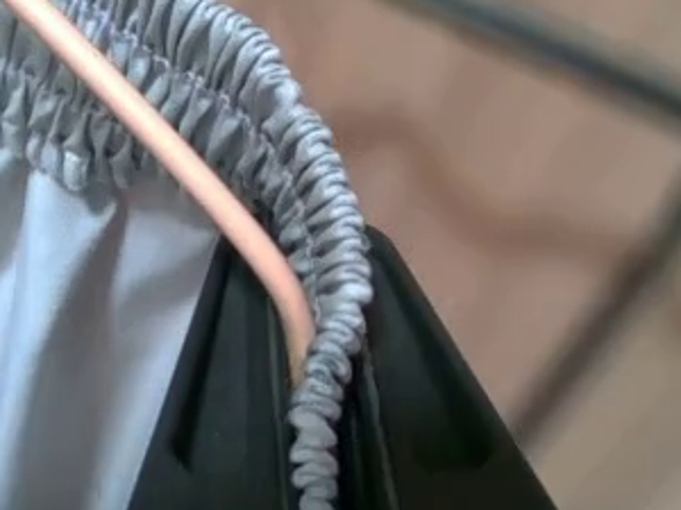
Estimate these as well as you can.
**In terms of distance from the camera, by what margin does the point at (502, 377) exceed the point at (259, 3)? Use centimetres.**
15.7 cm

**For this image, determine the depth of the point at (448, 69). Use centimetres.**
60.7 cm

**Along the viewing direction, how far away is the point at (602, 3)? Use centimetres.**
56.5 cm

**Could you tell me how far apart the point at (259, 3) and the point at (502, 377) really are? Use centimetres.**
42.7 cm

